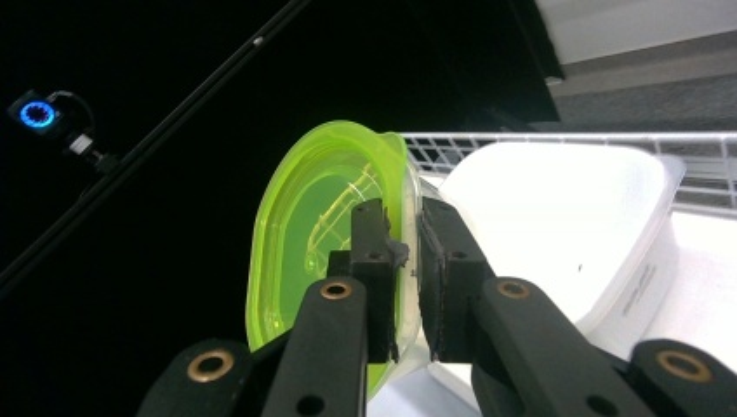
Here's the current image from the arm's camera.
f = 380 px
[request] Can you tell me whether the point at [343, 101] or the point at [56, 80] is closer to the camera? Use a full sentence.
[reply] Measured from the camera, the closer of the point at [343, 101] and the point at [56, 80] is the point at [56, 80].
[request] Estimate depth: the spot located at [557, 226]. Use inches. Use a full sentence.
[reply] Along the camera's viewing axis, the spot located at [557, 226] is 6.9 inches out.
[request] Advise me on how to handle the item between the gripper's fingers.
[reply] Keep a steady but gentle grip on its rim so it doesn't bend or slip.
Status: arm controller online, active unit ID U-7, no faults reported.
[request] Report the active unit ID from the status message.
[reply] U-7
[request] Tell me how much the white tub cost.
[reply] Can't tell from the photo.
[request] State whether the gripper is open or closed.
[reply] The gripper is closed on the rim of a green item.
